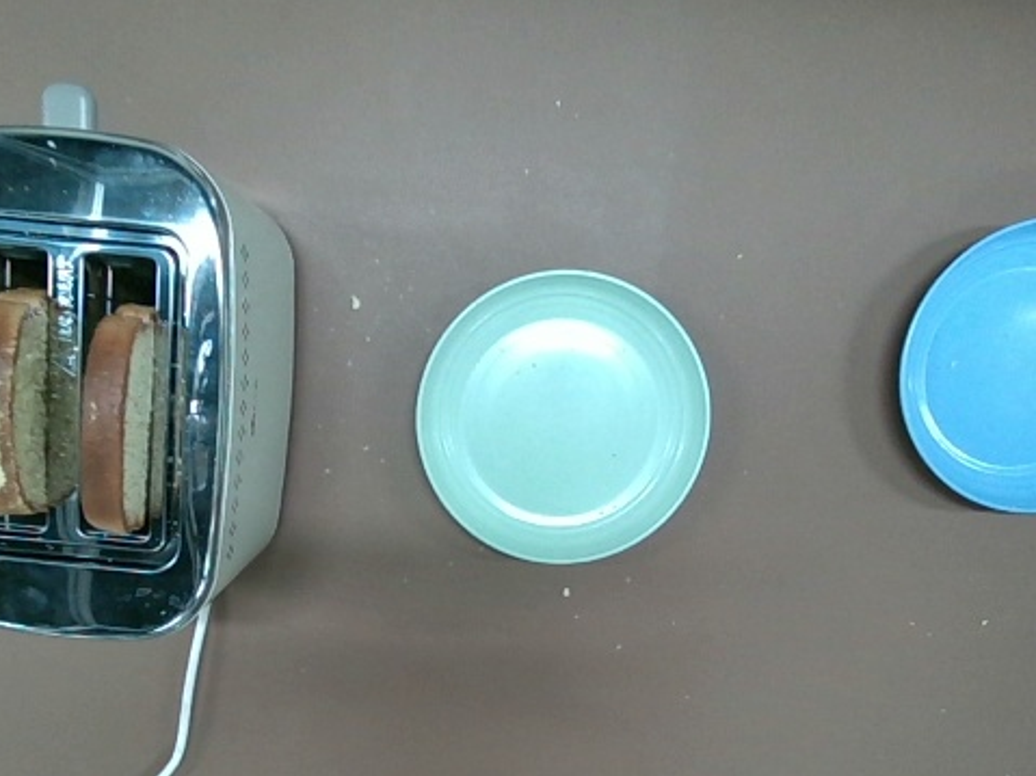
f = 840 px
The mint-green plate at (x=563, y=416) measures 200 millimeters across.
Between the slices at (x=16, y=403) and the silver toaster at (x=245, y=372), the greater distance from the camera belongs to the silver toaster.
The estimated depth of the mint-green plate at (x=563, y=416) from the camera is 582 millimeters.
The distance between the camera and the empty blue plate at (x=1030, y=364) comes out to 573 millimeters.
